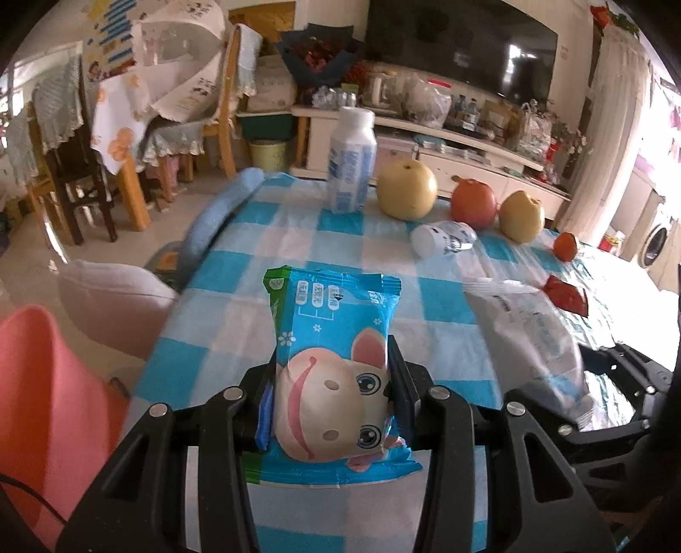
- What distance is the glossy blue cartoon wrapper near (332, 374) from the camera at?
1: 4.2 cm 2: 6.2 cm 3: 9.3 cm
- 3
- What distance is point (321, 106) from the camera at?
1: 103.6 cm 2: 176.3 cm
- 1
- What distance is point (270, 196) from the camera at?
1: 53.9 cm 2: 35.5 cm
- 2
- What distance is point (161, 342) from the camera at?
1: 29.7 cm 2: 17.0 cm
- 2
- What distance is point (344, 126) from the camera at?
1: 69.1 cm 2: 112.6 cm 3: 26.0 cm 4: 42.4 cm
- 3
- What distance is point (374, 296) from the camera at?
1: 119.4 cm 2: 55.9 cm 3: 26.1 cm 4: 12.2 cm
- 4
